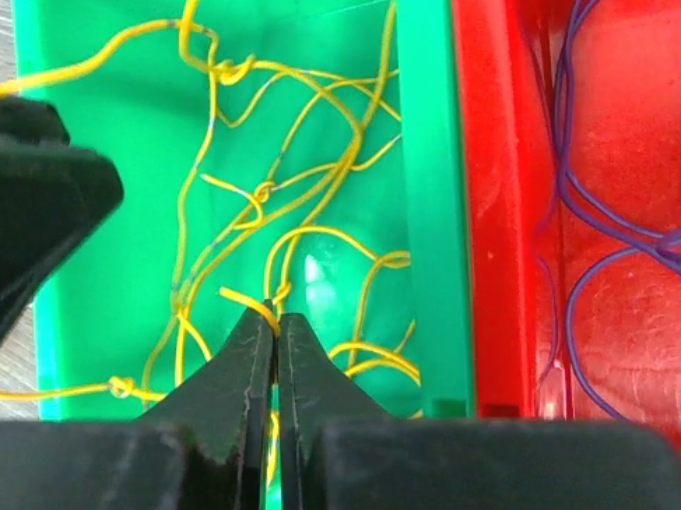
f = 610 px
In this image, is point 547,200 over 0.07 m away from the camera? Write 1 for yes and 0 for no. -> 1
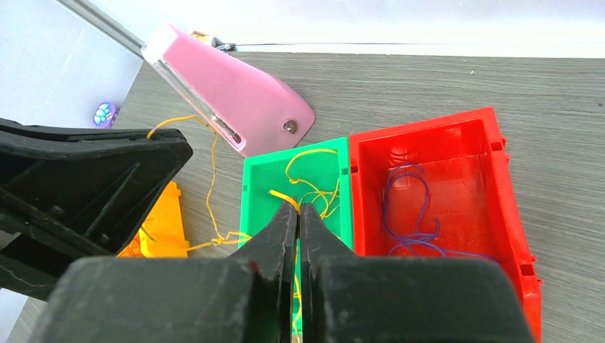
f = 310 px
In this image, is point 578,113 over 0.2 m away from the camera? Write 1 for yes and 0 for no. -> 1
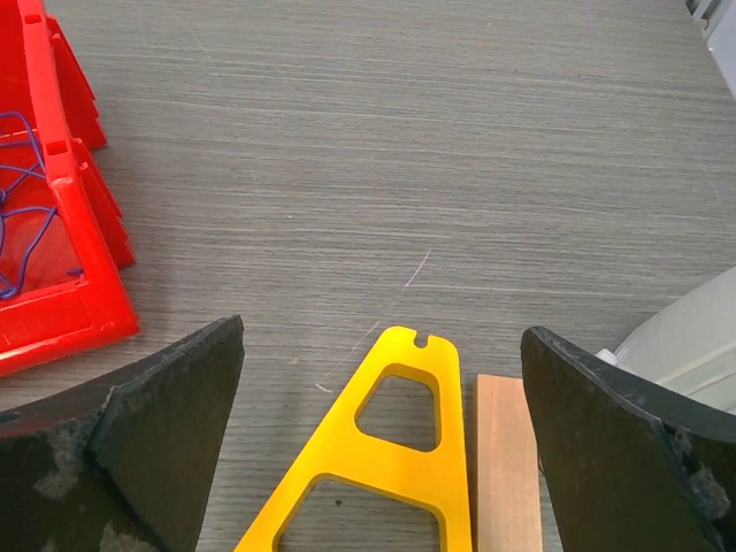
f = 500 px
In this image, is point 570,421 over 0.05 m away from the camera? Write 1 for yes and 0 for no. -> 1
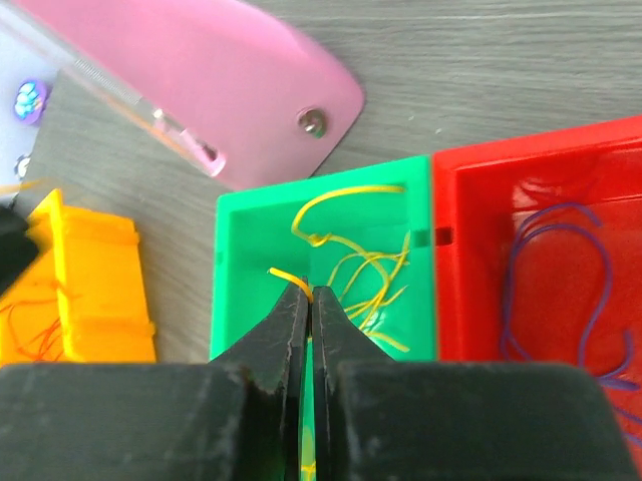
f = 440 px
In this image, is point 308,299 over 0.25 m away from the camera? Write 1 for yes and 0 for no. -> 0
